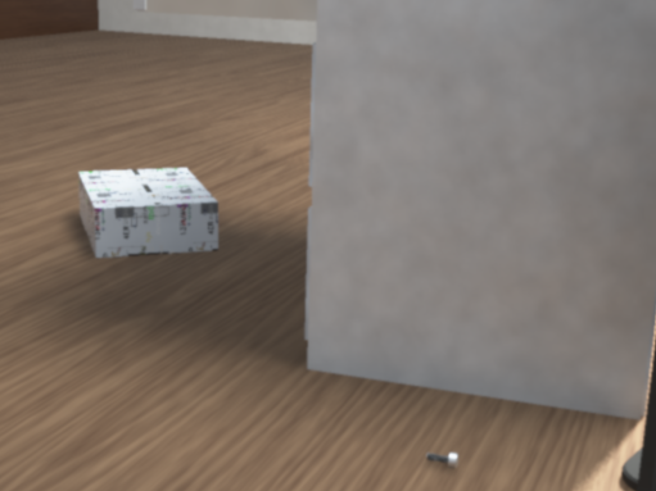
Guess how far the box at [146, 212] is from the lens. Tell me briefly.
About 127.8 cm.
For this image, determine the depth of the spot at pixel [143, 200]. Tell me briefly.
About 129.9 cm from the camera.
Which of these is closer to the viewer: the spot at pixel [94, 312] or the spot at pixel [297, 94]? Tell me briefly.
I'd say the spot at pixel [94, 312].
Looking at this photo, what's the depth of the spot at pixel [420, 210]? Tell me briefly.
Somewhere near 88.6 cm.
